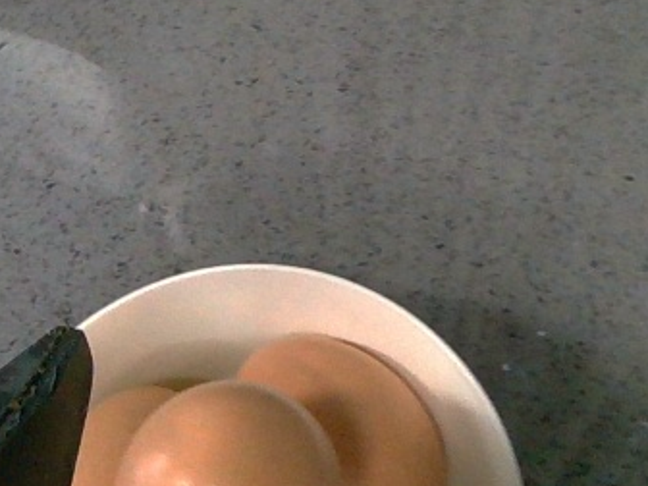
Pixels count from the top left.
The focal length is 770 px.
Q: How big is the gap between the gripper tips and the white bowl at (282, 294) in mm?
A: 93
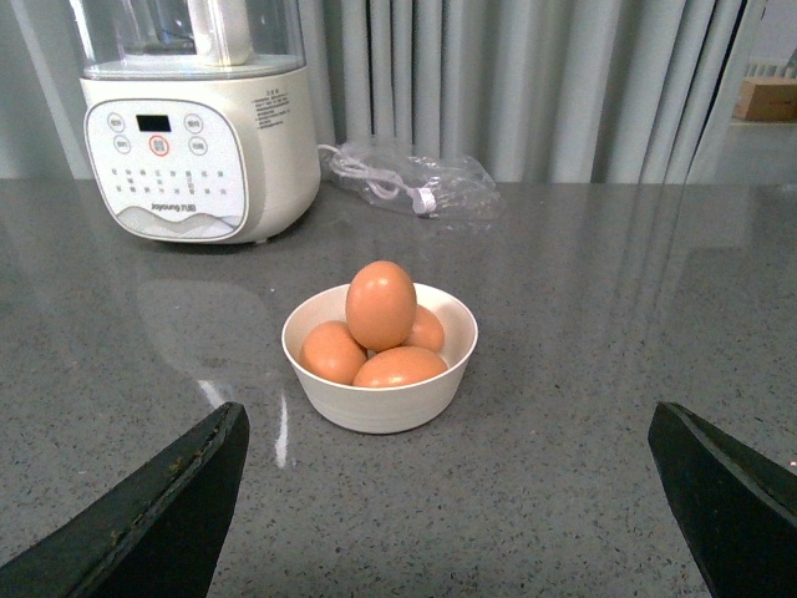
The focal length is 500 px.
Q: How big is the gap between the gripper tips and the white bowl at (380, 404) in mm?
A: 168
